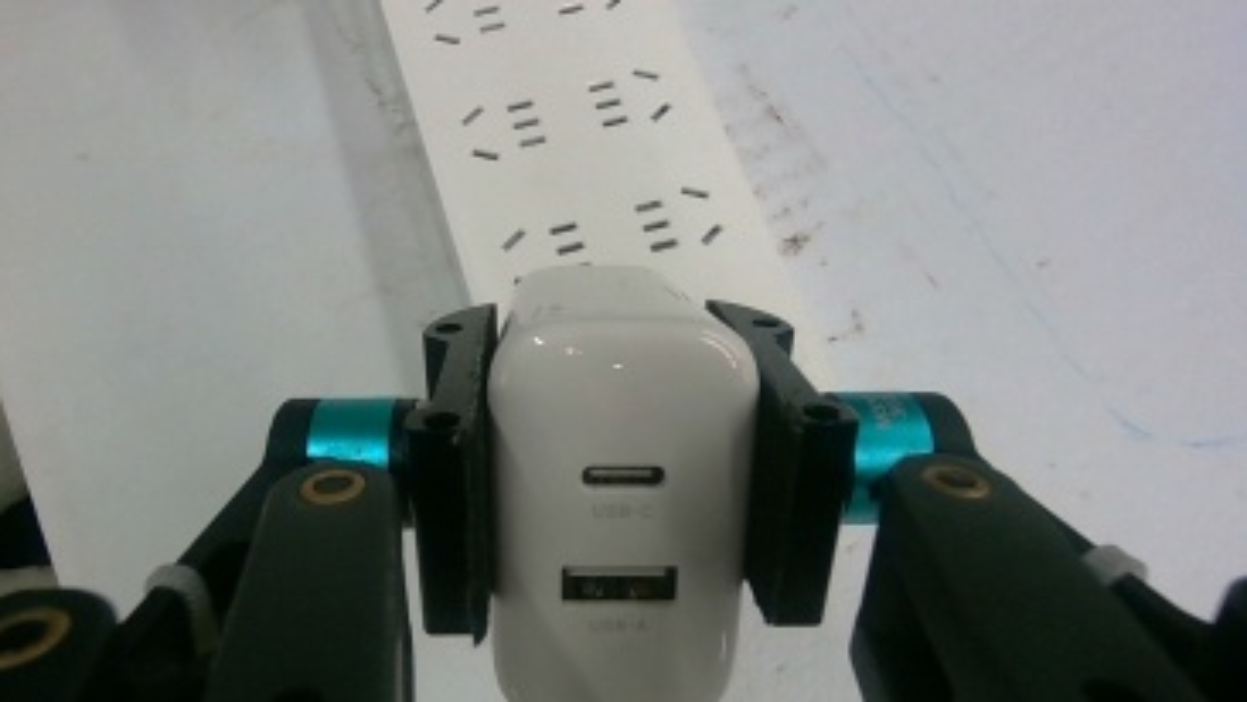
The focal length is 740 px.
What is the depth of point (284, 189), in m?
0.240
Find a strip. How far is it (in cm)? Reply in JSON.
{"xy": [570, 155], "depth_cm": 21.3}
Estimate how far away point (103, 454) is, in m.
0.213
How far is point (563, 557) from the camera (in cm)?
9.7
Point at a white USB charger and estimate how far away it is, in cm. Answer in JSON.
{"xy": [621, 512], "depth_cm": 9.4}
